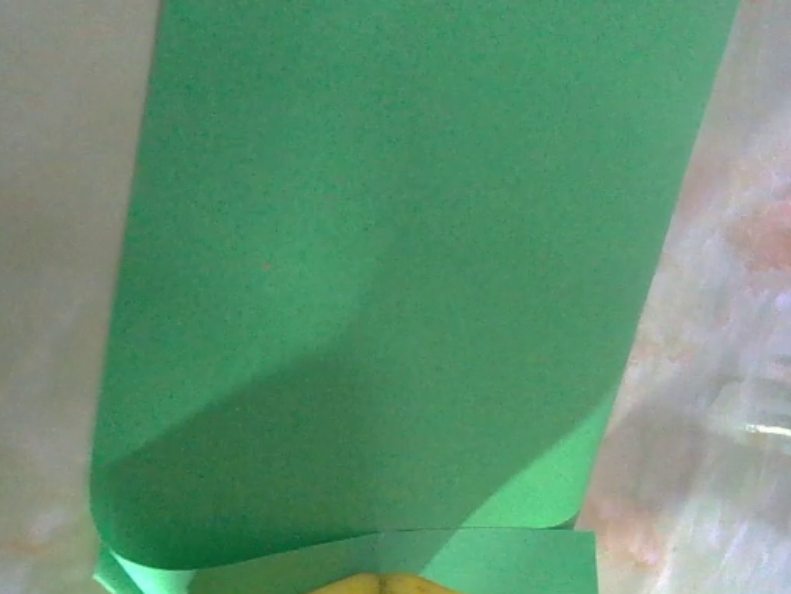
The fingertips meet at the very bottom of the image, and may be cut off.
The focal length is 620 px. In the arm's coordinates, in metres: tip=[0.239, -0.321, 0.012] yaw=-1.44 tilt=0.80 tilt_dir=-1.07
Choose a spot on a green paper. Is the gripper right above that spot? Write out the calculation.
Green paper: pixel (403, 202)
Spot straight below the gripper: (381, 568)
Offset right in the picture ≈ 0.002 m
Offset up in the picture ≈ 0.054 m
Picture right, in the arm's axes = (cos(yaw), sin(yaw)) = (cos(-1.44), sin(-1.44)) = (0.130, -0.991)
Picture up, in the arm's axes = (-sin(yaw), cos(yaw)) = (0.991, 0.130)
Move = offset right × picture right + offset up × picture up = 0.002 × (0.130, -0.991) + 0.054 × (0.991, 0.130) = (0.054, 0.005) m
New position = tip + move = (0.239, -0.321) + (0.054, 0.005) = (0.293, -0.316) m
Distance to move = √(0.054² + 0.005²) = 0.054 m
Lined up (within 0.02 m)? 0.054 ≥ 0.02, so no
